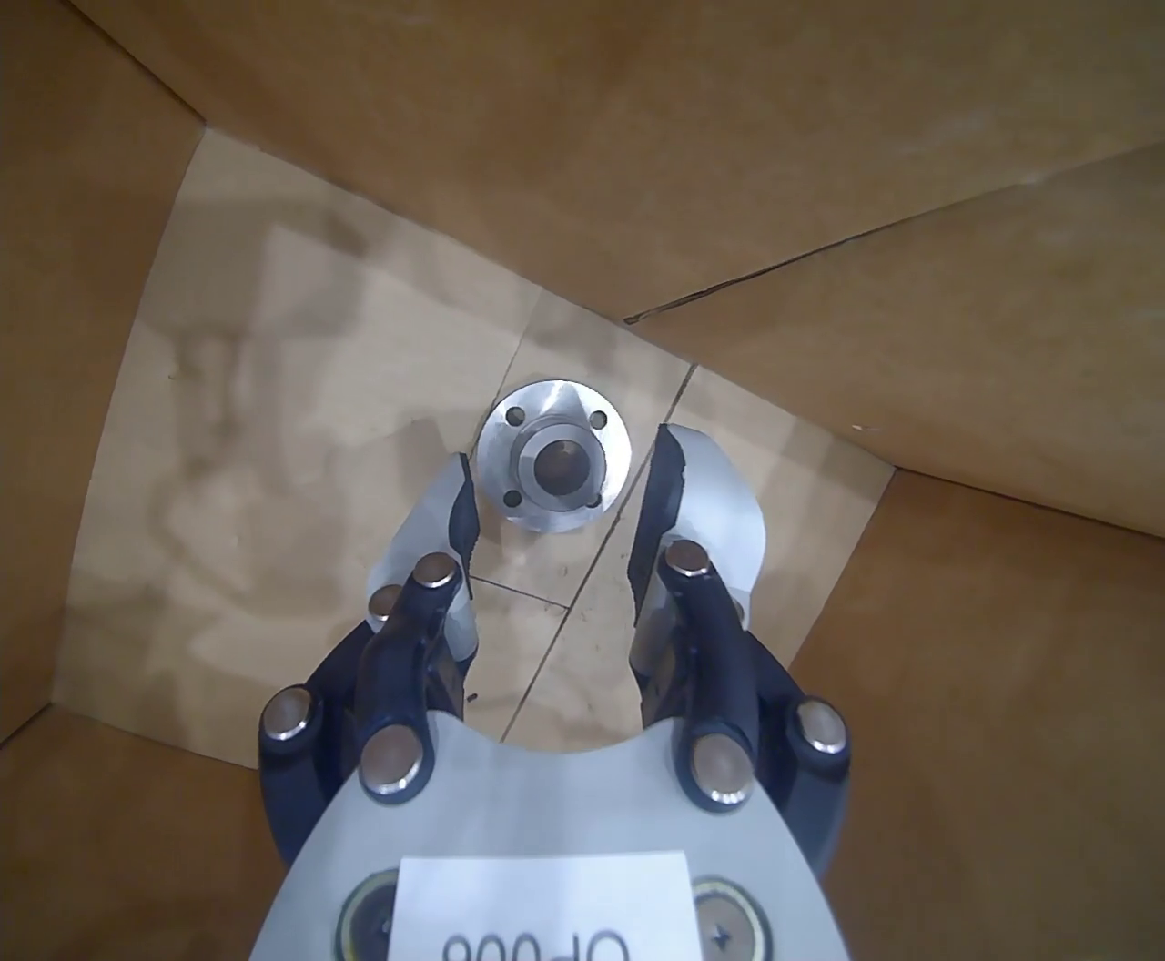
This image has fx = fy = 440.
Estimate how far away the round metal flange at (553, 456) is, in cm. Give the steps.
True span ≈ 5.5 cm
Opposite edges: (553, 380), (553, 531)
Span in the image = 531 - 380 = 151 px
Distance = focal length · true span / span in the image = 440 · 5.5 / 151 = 16.0 cm
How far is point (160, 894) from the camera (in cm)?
11.7
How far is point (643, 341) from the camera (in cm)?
15.9
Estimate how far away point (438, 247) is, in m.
0.141
